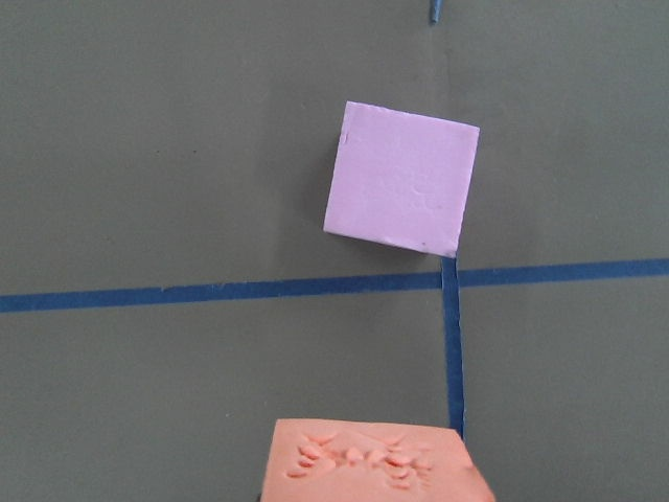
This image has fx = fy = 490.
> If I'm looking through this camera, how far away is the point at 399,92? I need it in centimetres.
27.5
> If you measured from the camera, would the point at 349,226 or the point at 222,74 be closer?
point at 349,226
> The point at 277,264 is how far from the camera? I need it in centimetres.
27.7
